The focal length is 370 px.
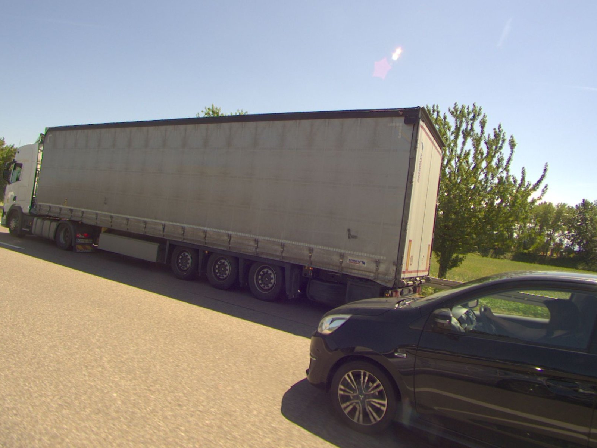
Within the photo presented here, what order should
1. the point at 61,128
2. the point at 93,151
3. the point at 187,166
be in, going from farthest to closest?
the point at 61,128
the point at 93,151
the point at 187,166

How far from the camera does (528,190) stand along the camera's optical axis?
53.3ft

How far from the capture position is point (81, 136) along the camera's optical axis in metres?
12.2

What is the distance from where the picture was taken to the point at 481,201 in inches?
634

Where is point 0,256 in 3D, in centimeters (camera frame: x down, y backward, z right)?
(80, -933, -761)

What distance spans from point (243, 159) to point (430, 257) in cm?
463

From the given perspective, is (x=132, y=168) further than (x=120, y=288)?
Yes

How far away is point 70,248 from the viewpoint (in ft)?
43.9

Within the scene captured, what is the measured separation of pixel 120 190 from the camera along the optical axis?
1091 centimetres

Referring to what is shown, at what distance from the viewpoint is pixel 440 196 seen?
6366 mm

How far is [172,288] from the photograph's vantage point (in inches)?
324

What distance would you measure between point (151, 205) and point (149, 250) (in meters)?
1.19

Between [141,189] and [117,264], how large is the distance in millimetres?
2303

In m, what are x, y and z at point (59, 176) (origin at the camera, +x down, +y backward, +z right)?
(-1.59, -12.79, -8.31)

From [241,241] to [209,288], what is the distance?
144cm

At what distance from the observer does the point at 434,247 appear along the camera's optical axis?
6328mm

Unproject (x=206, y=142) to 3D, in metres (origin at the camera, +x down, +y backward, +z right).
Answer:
(-1.96, -9.30, -2.31)

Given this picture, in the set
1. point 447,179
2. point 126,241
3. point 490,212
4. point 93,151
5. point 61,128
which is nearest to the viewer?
point 447,179

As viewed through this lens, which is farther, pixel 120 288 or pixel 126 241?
pixel 126 241

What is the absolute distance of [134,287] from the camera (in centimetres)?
770

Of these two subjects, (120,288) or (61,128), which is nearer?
(120,288)

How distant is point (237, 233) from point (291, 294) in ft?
6.22

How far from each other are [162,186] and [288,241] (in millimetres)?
4319
